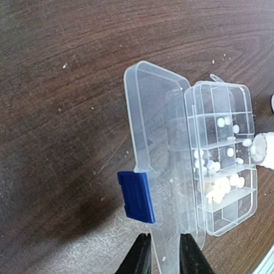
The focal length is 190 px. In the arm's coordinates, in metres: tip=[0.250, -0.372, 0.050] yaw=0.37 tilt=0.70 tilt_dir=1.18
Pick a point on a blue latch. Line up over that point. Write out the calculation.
Blue latch: pixel (136, 196)
Going straight down, the gripper lands at: (136, 219)
Gap right in the image ≈ -0.016 m
Gap up in the image ≈ 0.028 m
Image right, in the arm's axes = (cos(yaw), sin(yaw)) = (cos(0.37), sin(0.37)) = (0.932, 0.362)
Image up, in the arm's axes = (-sin(yaw), cos(yaw)) = (-0.362, 0.932)
Move = gap right × image right + gap up × image up = -0.016 × (0.932, 0.362) + 0.028 × (-0.362, 0.932) = (-0.025, 0.020) m
Goal = tip + move = (0.250, -0.372) + (-0.025, 0.020) = (0.225, -0.352) m
Length of the move = √((-0.025)² + 0.020²) = 0.032 m
Lined up before moving (within 0.02 m)? 0.032 ≥ 0.02, so no
